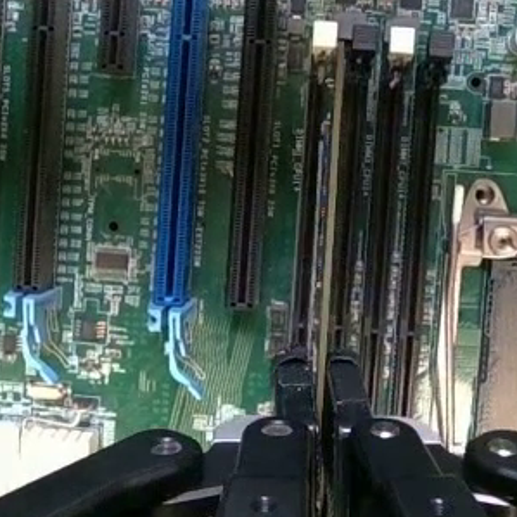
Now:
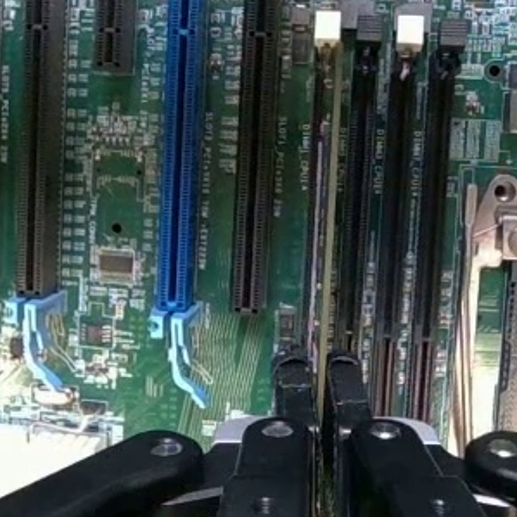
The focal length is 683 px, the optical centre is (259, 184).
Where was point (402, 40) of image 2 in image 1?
[395, 50]
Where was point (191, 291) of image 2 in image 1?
[186, 287]
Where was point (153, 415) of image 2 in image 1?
[145, 410]
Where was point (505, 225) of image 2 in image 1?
[486, 226]
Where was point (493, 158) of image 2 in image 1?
[474, 163]
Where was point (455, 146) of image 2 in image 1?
[439, 151]
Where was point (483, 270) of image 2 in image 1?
[464, 268]
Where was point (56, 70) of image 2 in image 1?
[58, 71]
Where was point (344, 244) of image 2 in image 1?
[335, 243]
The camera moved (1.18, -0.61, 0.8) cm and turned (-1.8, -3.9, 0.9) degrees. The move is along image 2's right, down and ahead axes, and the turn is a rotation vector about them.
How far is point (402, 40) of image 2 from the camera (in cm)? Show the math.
Same point in image 1: (395, 50)
Lens distortion: small
With the camera's turn undone = (395, 50) rotated by (1.8, 3.9, -0.9) degrees = (443, 23)
Disparity in x = 443 - 402 = 41 px
Pixels from centre = 443 - 259 = 184 px
Depth = (focal length * move right - pixels from centre * move ahead) / disparity = (683 * 1.18 - 184 * 0.8) / 41 = (805.94 - 147.2) / 41 = 658.74 / 41 = 16.1 cm
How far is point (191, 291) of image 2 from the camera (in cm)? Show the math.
Same point in image 1: (186, 287)
Lens distortion: small
With the camera's turn undone = (186, 287) rotated by (1.8, 3.9, -0.9) degrees = (234, 265)
Disparity in x = 234 - 191 = 43 px
Pixels from centre = 234 - 259 = -25 px
Depth = (focal length * move right - pixels from centre * move ahead) / disparity = (683 * 1.18 - (-25) * 0.8) / 43 = (805.94 - (-20)) / 43 = 825.94 / 43 = 19.2 cm
